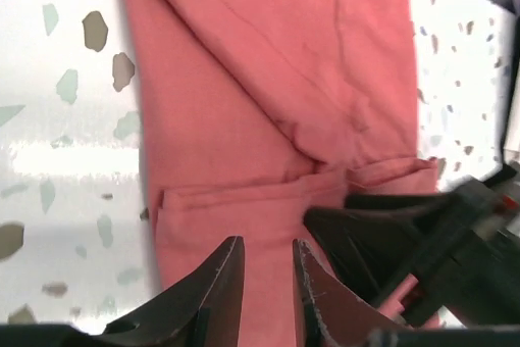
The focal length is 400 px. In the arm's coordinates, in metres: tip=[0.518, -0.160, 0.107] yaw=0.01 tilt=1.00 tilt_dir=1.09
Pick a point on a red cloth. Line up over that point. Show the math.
Red cloth: pixel (272, 36)
Spot straight below the gripper: (174, 222)
Error right in the picture ~ 0.068 m
Error up in the picture ~ 0.118 m
Picture right, in the arm's axes = (cos(yaw), sin(yaw)) = (cos(0.01), sin(0.01)) = (1.000, 0.010)
Picture up, in the arm's axes = (-sin(yaw), cos(yaw)) = (-0.010, 1.000)
Move = error right * picture right + error up * picture up = 0.068 * (1.000, 0.010) + 0.118 * (-0.010, 1.000) = (0.067, 0.119) m
Goal = tip + move = (0.518, -0.160) + (0.067, 0.119) = (0.585, -0.041) m
Distance to move = sqrt(0.067**2 + 0.119**2) = 0.137 m
Lined up already (within 0.02 m)? 0.137 >= 0.02, so no
